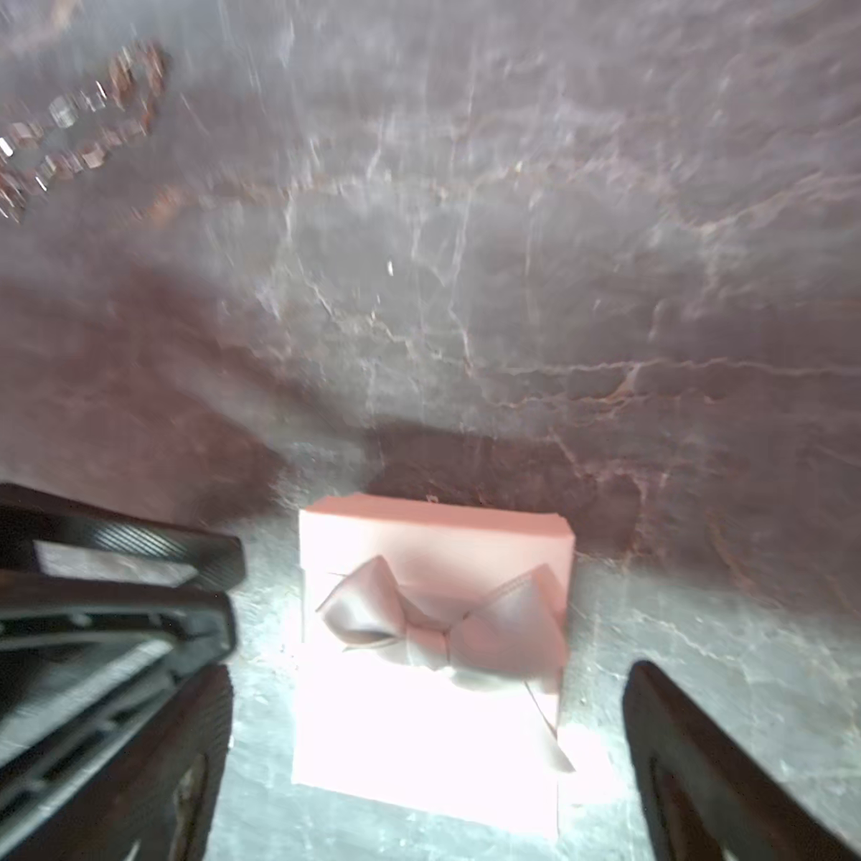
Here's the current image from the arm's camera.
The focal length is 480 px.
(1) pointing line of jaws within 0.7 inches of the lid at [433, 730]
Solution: no
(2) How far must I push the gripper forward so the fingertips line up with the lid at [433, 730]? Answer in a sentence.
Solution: It's 0.7 inches.
